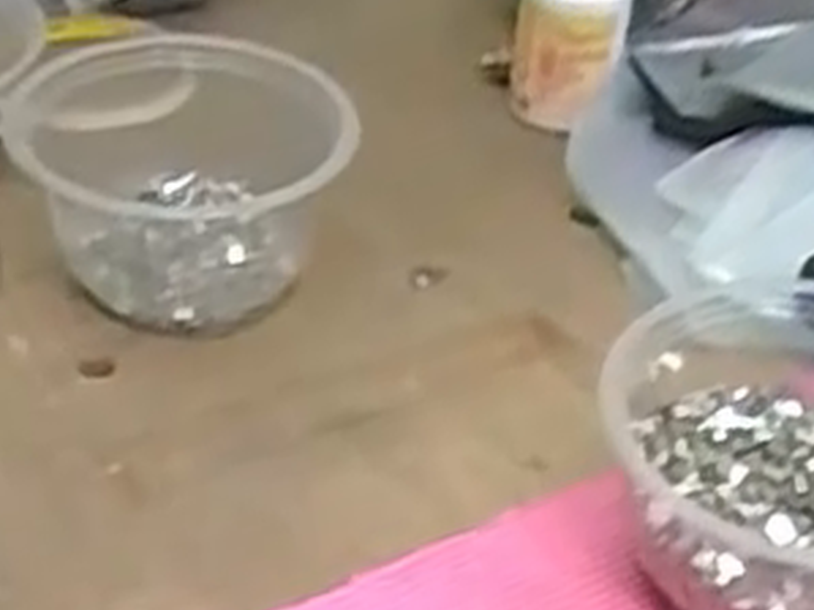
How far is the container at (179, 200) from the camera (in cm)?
56.9
